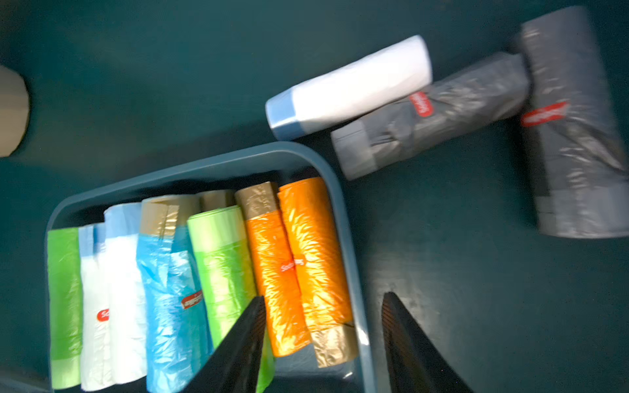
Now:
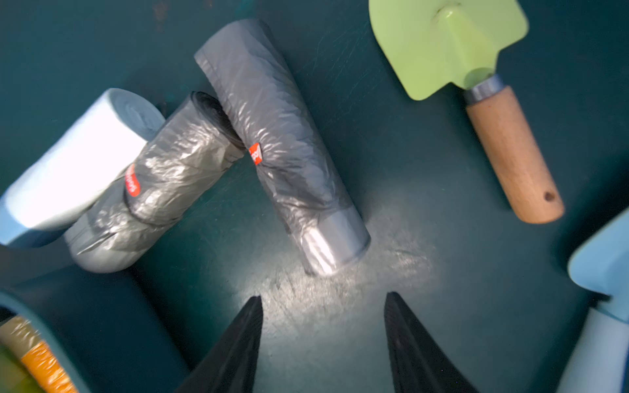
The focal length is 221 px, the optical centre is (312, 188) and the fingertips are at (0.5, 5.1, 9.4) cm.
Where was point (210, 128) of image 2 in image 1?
[524, 79]
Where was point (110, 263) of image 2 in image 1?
[360, 167]
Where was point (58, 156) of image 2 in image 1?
[353, 72]
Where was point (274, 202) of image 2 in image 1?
[559, 157]
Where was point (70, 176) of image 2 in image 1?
[356, 89]
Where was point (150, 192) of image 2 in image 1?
[437, 117]
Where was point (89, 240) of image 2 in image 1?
[360, 141]
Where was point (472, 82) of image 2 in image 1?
out of view
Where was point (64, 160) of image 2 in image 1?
[359, 76]
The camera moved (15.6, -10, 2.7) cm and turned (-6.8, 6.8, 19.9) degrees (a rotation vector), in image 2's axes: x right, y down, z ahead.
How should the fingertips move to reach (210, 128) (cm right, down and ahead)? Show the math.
In image 1: (524, 79)
Lens distortion: small
Corrected for the turn = (524, 79) rotated by (6.8, -6.8, -19.9) degrees = (442, -6)
Shift in x = 442 − 210 = 232 px
Pixels from centre = 442 − 312 = 130 px
Depth = (focal length × move right − pixels from centre × move ahead) / shift = (221 × 15.6 − 130 × 2.7) / 232 = (3447.6 − 351) / 232 = 3096.6 / 232 = 13.3 cm
Right of the camera ≈ -6.2 cm
Down from the camera ≈ -3.4 cm
Offset = (right, down, depth) − fingertips = (-6.2, -3.4, 13.3) − (0.5, 5.1, 9.4) = (-6.7, -8.5, 3.9) cm
Between the fingers? no
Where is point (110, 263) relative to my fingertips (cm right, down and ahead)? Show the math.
In image 1: (360, 167)
Lens distortion: small
Corrected for the turn = (360, 167) rotated by (6.8, -6.8, -19.9) degrees = (320, 130)
Shift in x = 320 − 110 = 210 px
Pixels from centre = 320 − 312 = 8 px
Depth = (focal length × move right − pixels from centre × move ahead) / shift = (221 × 15.6 − 8 × 2.7) / 210 = (3447.6 − 21.6) / 210 = 3426 / 210 = 16.3 cm
Right of the camera ≈ -15.0 cm
Down from the camera ≈ 5.2 cm
Offset = (right, down, depth) − fingertips = (-15.0, 5.2, 16.3) − (0.5, 5.1, 9.4) = (-15.5, 0.1, 6.9) cm
Between the fingers? no
